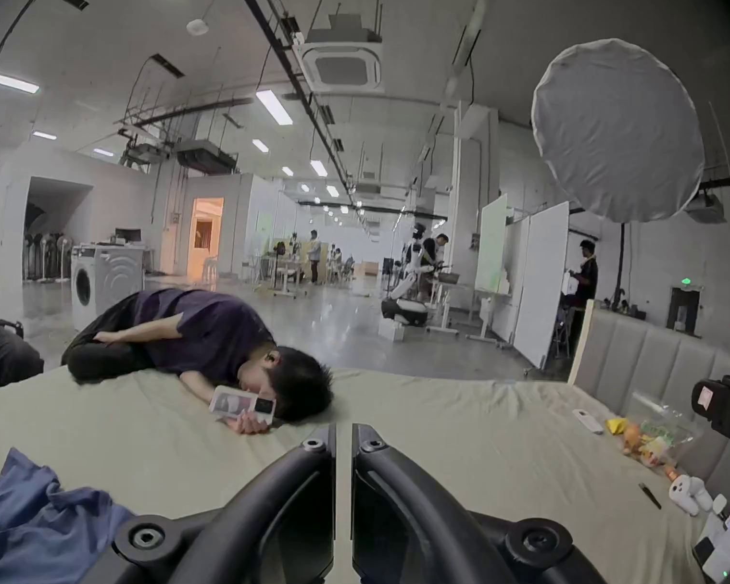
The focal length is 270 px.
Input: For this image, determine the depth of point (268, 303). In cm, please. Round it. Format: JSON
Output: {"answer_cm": 456}
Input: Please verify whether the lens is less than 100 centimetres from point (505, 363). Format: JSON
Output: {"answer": false}
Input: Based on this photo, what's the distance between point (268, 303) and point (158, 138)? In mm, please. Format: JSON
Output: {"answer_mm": 5363}
